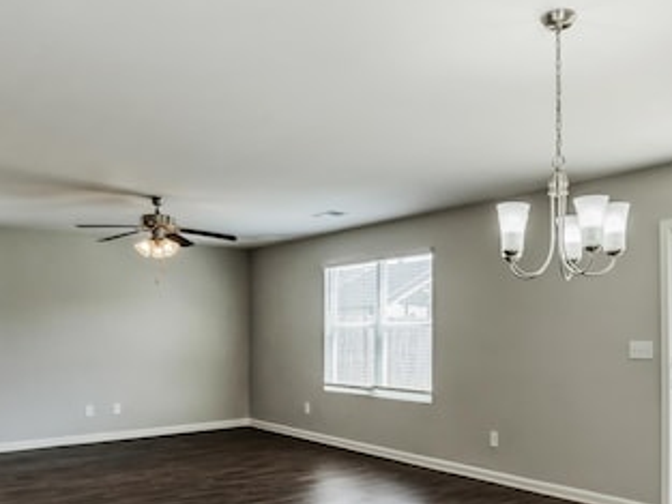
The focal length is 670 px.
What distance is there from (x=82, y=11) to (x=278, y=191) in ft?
9.99

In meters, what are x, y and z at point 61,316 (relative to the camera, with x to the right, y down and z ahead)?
(-3.05, 0.75, 7.80)

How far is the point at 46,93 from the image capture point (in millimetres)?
3432

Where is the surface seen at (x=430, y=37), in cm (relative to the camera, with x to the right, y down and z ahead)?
(38, -83, 272)

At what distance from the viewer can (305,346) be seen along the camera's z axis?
8.07 m

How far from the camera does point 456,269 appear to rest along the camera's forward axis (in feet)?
20.0

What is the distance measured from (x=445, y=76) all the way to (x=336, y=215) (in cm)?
357

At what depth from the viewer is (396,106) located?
3521 millimetres

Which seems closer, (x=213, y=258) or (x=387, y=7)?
(x=387, y=7)

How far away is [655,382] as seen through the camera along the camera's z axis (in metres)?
4.38

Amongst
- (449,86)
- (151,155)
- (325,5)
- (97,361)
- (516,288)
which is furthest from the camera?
(97,361)

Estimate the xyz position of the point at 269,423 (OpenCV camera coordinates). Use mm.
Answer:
(-850, 2245, 8647)

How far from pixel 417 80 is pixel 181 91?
113cm

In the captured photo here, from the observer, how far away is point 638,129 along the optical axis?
149 inches

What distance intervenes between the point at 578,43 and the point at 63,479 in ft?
17.9

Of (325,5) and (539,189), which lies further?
(539,189)

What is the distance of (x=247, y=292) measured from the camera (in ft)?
30.1

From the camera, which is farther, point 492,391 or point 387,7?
point 492,391

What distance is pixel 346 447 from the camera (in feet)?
23.6

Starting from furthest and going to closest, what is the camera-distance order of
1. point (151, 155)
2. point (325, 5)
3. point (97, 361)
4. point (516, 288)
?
point (97, 361) → point (516, 288) → point (151, 155) → point (325, 5)

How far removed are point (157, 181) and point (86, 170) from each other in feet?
1.71

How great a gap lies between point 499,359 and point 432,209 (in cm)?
155

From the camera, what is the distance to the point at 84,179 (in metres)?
5.20
